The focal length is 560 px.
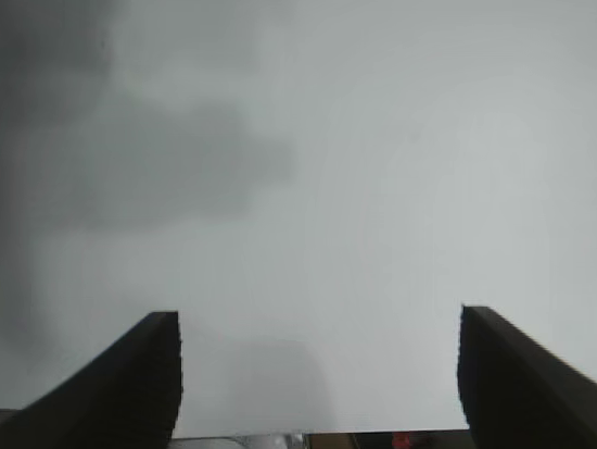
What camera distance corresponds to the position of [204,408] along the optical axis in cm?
33.0

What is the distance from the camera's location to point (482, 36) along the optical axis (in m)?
0.276

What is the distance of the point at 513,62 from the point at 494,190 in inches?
2.60

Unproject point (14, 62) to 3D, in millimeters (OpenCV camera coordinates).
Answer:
(-143, -82, 285)

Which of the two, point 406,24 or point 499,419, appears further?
point 406,24

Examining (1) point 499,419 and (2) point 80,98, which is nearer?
(1) point 499,419

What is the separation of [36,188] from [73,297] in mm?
63

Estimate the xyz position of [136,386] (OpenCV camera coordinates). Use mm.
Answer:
(-27, 27, 96)

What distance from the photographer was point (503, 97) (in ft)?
0.929

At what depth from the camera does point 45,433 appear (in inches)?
2.98

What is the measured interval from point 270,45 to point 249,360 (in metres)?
0.174

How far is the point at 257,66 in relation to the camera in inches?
11.11

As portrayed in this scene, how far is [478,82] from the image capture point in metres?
0.282

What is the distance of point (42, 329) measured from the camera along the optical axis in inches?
12.61

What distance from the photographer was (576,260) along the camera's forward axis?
30.3 centimetres

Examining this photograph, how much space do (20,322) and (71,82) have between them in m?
0.138

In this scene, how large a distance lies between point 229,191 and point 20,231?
0.116 m

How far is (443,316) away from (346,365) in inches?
2.42

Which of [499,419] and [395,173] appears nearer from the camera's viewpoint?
[499,419]

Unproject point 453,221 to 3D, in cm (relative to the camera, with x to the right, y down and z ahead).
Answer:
(8.3, -0.2, 29.9)

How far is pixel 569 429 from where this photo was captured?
2.97 inches
